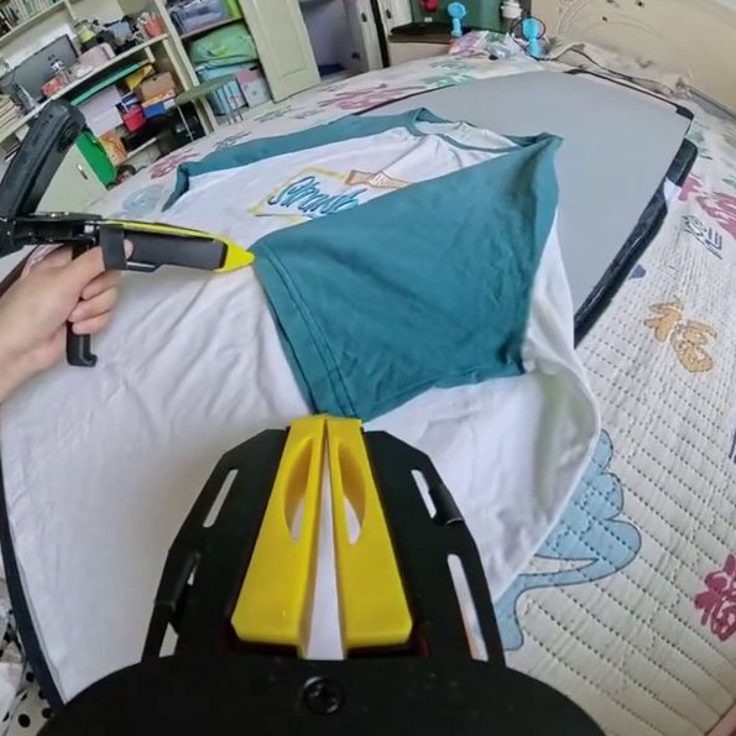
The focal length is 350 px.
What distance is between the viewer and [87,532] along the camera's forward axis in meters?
0.259

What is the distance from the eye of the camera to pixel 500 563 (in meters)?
0.223

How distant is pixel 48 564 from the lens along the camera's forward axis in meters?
0.238

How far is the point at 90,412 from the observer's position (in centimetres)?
35.1

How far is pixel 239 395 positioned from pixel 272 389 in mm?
36

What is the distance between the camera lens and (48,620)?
0.656ft

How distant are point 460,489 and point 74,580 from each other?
39.0 centimetres

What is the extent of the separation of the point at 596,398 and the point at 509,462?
0.376 ft

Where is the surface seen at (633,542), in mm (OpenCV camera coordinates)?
(224, 128, 218)

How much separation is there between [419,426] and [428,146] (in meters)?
0.534

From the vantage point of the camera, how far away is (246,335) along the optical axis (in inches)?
14.67

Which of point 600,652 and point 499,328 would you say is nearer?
point 600,652

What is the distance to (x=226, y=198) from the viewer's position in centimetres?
61.0

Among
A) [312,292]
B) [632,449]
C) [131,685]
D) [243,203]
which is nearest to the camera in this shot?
[131,685]

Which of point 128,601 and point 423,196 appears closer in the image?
point 128,601

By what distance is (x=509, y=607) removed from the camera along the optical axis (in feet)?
0.676

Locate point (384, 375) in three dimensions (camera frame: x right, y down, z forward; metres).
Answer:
(0.014, 0.006, 0.303)

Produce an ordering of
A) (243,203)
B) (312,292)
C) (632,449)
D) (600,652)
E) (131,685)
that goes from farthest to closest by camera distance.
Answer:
(243,203) > (312,292) > (632,449) > (600,652) > (131,685)

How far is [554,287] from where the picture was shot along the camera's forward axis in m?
0.325

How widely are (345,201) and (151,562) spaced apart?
51.8cm

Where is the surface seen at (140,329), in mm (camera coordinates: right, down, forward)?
(-309, -64, 419)

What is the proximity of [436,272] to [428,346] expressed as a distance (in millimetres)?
103

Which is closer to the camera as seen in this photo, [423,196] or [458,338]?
[458,338]
